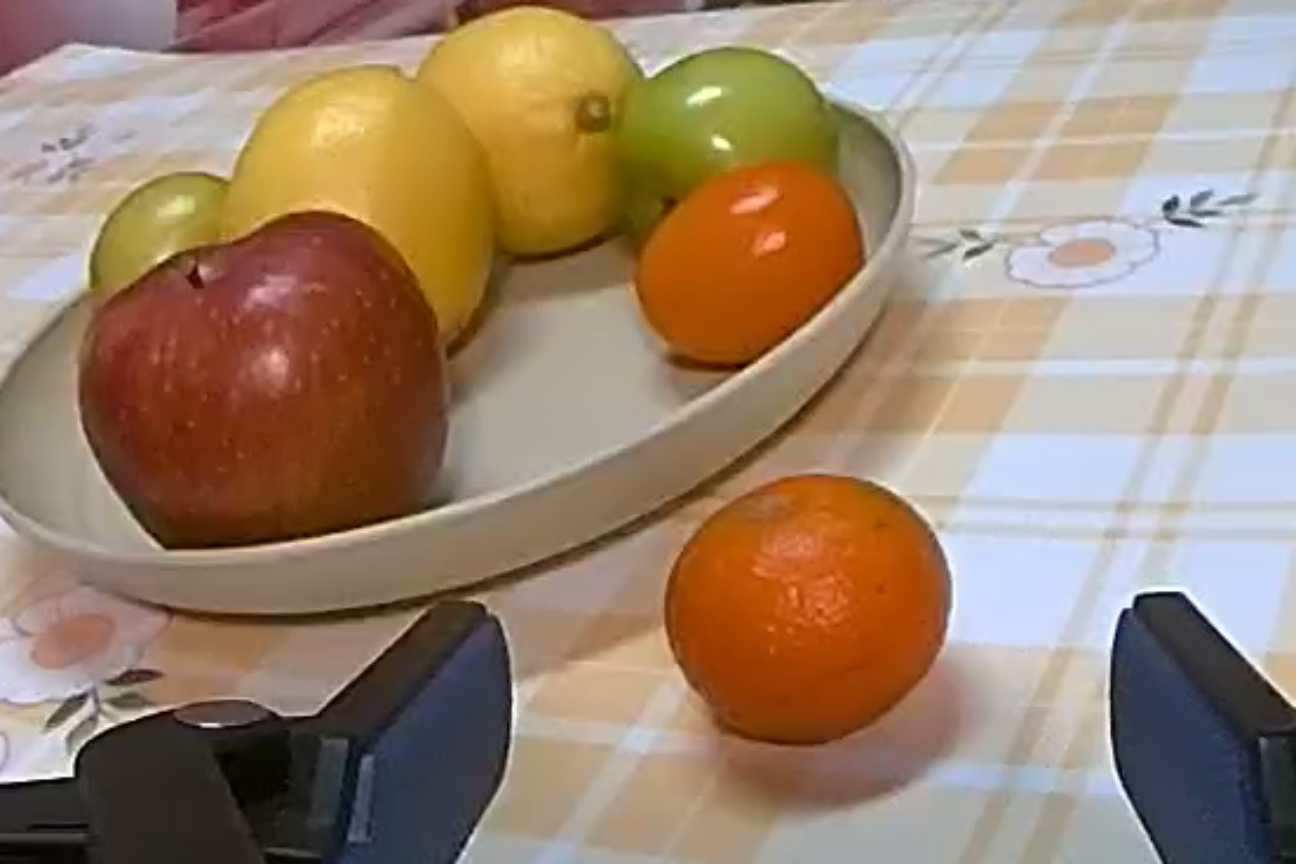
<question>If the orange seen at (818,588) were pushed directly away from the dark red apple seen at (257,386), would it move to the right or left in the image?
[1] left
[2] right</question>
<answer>2</answer>
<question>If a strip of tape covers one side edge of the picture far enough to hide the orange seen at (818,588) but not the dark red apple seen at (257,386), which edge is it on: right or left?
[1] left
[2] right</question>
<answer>2</answer>
